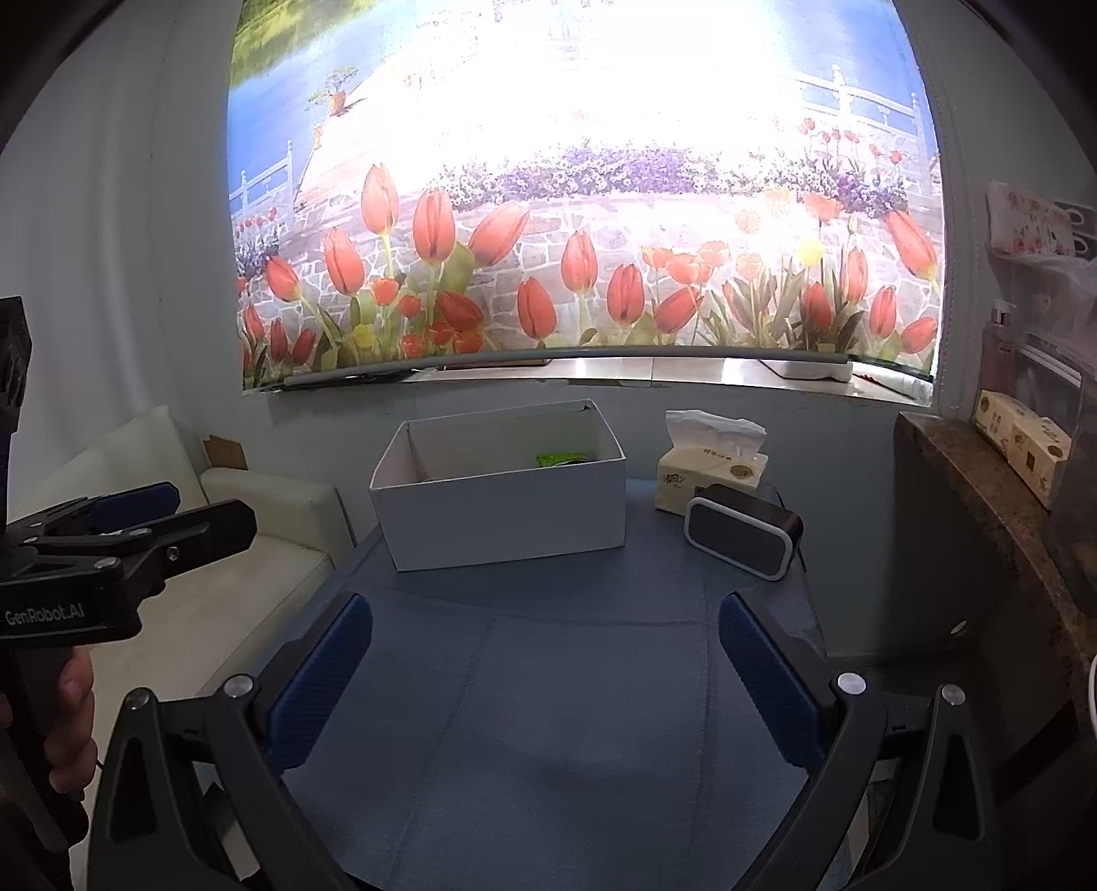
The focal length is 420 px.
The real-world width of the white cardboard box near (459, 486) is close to 28.3 cm.
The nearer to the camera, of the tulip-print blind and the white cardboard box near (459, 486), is the white cardboard box.
